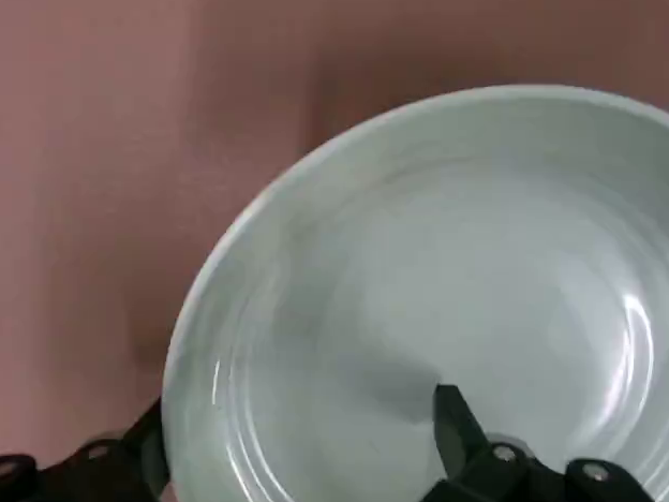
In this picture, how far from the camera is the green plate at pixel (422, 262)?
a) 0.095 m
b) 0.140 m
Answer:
b) 0.140 m
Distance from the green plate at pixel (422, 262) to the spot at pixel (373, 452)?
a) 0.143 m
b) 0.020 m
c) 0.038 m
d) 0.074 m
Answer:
d) 0.074 m
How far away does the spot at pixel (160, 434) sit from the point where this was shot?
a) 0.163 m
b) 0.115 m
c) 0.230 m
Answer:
b) 0.115 m
